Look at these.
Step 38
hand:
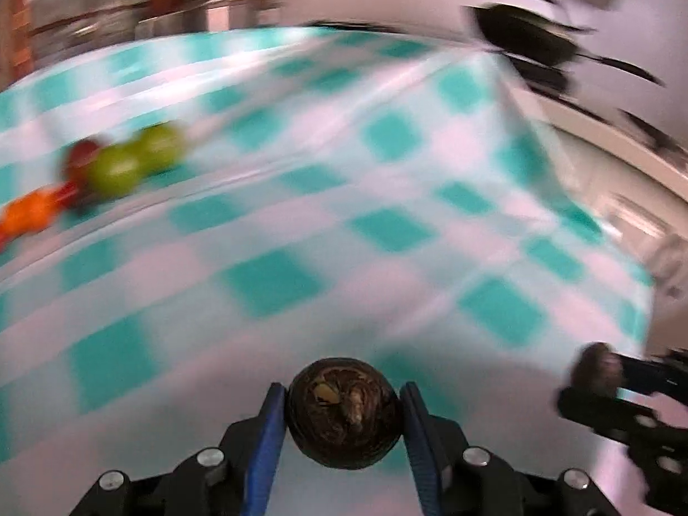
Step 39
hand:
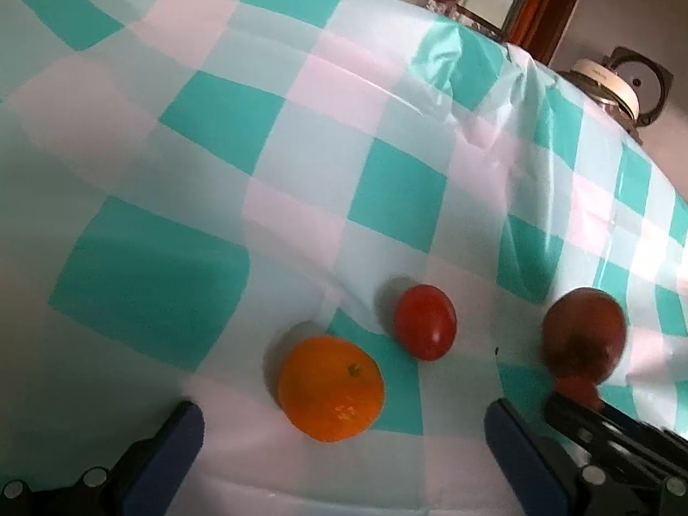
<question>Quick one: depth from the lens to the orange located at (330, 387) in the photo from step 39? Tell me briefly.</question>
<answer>Approximately 4.6 in.</answer>
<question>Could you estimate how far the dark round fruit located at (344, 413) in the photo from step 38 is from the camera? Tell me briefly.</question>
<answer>Roughly 4.1 in.</answer>
